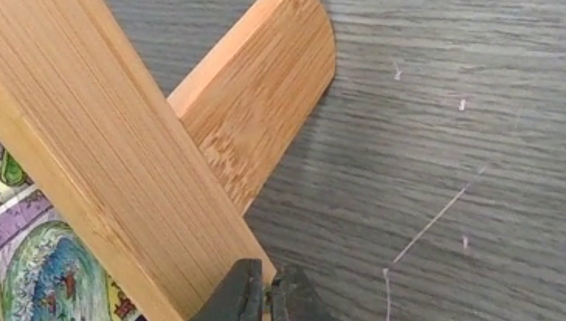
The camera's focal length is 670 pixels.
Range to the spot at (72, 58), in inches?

4.6in

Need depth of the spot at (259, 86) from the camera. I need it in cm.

17.2cm

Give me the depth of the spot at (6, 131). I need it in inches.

4.5in

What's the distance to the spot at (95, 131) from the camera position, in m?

0.119m

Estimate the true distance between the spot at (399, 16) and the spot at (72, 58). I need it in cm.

9.9cm

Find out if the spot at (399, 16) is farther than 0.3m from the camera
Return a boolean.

false

